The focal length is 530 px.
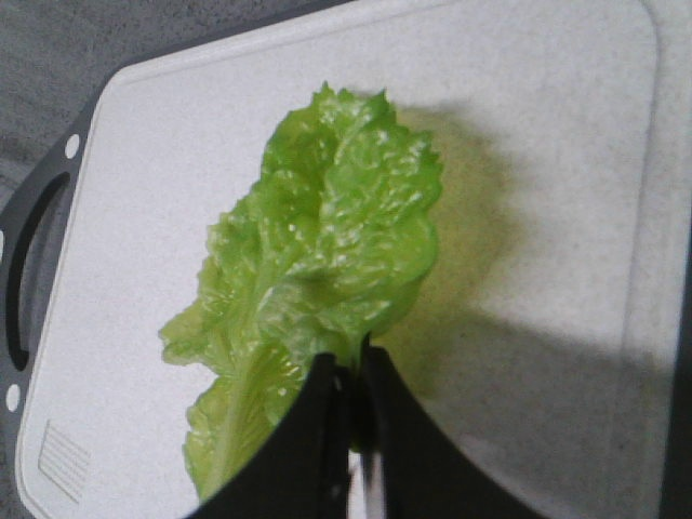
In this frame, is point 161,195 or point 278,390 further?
point 161,195

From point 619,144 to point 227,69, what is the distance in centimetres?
16.9

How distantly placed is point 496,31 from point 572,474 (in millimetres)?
118

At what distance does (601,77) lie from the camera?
0.13 metres

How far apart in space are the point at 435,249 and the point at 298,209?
4.5cm

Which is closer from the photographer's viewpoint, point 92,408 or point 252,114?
point 252,114

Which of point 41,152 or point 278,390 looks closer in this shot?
point 278,390

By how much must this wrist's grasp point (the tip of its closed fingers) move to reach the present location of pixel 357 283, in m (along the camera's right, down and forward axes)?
(0.001, -0.023, 0.013)

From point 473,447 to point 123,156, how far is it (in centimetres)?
23.1

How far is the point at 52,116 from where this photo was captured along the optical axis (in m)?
0.37

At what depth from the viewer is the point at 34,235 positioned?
1.106 feet

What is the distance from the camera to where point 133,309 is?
0.25 m

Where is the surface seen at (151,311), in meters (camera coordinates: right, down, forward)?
(-0.084, 0.029, 0.236)

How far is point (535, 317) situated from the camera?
130 mm

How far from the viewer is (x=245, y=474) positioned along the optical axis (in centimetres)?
7.1

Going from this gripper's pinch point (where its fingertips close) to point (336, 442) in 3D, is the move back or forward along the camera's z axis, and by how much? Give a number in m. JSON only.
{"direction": "back", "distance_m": 0.030}

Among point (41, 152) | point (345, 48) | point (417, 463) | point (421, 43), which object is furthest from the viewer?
point (41, 152)

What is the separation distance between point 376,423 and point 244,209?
98mm

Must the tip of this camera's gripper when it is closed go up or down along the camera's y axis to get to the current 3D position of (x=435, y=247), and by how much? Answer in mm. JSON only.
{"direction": "up", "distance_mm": 32}

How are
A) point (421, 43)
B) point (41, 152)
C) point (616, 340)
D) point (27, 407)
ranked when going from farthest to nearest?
point (41, 152)
point (27, 407)
point (421, 43)
point (616, 340)

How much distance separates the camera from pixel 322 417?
0.280 ft

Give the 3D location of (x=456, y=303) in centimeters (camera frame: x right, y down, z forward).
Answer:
(3.1, 1.5, 14.4)

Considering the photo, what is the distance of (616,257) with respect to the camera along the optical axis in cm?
12.2

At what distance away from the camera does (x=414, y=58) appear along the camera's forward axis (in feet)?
0.56

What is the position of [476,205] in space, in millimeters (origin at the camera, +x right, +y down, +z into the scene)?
(37, -11, 146)

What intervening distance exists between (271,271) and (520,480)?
8.0 cm

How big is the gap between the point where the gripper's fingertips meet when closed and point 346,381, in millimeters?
16
